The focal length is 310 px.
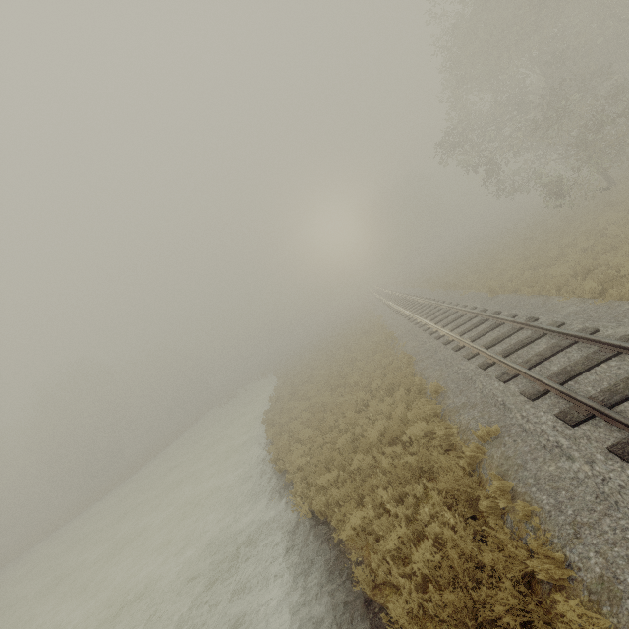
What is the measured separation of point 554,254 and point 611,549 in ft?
53.4

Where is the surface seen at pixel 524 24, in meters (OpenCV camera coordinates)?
(11.69, -16.17, 17.52)

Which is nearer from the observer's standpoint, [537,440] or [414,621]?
[414,621]

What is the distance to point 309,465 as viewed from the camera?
1124 centimetres

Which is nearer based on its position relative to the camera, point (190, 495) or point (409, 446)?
point (409, 446)

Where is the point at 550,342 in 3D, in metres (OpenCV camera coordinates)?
(6.28, 0.74, 8.35)

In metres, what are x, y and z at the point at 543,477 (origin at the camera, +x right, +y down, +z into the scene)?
(3.75, 2.65, 5.13)

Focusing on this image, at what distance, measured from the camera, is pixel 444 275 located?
30.2 meters

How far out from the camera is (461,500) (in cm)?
604

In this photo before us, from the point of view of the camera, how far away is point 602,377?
241 inches

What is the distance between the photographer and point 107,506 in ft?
101

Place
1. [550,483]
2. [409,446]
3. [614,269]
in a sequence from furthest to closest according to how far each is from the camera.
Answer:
[614,269] > [409,446] > [550,483]

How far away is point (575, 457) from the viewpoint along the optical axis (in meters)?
5.02

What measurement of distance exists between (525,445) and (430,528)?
2.35m

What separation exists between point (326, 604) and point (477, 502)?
3.55 metres

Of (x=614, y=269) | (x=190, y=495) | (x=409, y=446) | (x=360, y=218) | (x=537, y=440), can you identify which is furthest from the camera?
(x=360, y=218)

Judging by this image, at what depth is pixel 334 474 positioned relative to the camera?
9.08 meters

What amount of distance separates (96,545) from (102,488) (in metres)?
22.5

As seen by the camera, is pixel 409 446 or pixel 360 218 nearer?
pixel 409 446

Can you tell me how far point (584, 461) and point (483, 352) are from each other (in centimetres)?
534

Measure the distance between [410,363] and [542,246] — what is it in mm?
11828
